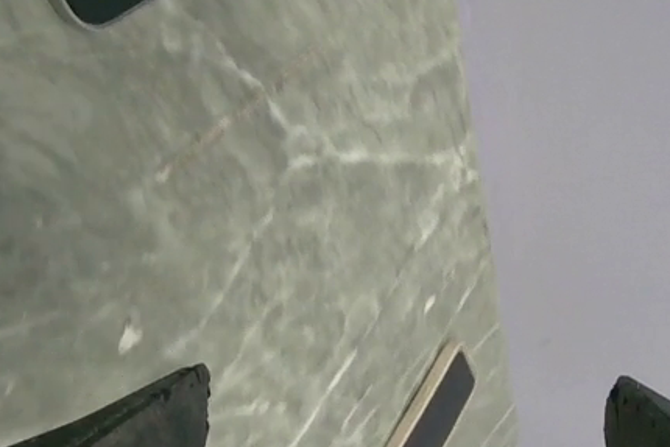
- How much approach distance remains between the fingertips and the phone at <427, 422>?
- 182 millimetres
